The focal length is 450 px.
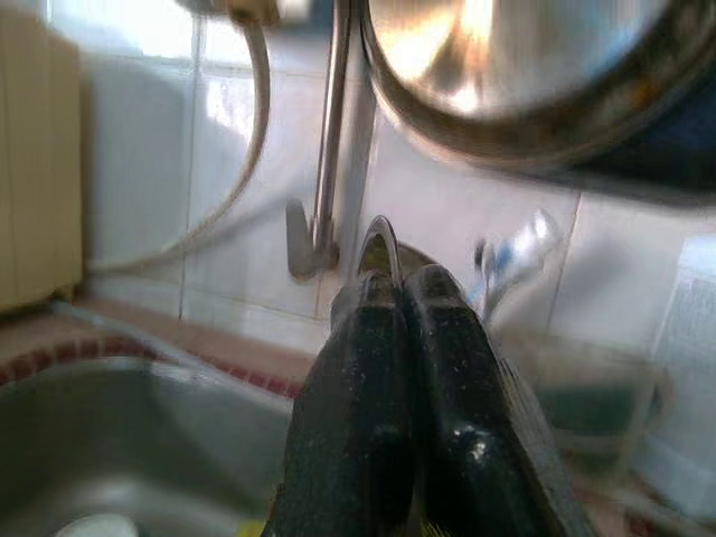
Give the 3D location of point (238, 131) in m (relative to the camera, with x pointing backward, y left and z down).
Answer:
(-0.456, 0.120, -0.133)

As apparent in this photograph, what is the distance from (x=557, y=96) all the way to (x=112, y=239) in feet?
1.556

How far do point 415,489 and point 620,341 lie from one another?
0.400 m

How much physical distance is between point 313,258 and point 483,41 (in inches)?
8.30

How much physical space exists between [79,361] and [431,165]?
367 mm

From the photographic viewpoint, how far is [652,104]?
0.297 meters

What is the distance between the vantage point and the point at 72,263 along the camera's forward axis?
1.601 feet

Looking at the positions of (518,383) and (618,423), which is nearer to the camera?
(518,383)

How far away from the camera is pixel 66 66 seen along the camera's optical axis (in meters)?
0.441

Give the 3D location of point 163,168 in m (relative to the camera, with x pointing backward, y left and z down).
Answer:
(-0.484, 0.209, -0.101)

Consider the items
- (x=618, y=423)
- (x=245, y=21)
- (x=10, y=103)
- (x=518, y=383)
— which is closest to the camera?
(x=518, y=383)

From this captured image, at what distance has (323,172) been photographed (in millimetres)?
405

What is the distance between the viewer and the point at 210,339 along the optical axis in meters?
0.472

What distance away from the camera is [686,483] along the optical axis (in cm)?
30.6

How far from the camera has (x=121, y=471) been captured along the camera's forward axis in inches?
16.68

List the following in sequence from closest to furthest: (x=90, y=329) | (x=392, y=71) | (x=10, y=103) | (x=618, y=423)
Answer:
(x=618, y=423)
(x=392, y=71)
(x=10, y=103)
(x=90, y=329)

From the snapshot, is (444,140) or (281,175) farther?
(281,175)

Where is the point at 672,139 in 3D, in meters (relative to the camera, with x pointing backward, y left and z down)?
(-0.315, -0.222, -0.087)

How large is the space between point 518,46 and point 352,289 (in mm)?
287

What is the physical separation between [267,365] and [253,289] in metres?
0.086

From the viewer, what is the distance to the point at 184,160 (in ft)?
1.564

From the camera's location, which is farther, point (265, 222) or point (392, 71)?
point (265, 222)

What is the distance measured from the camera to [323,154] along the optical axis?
0.402 m
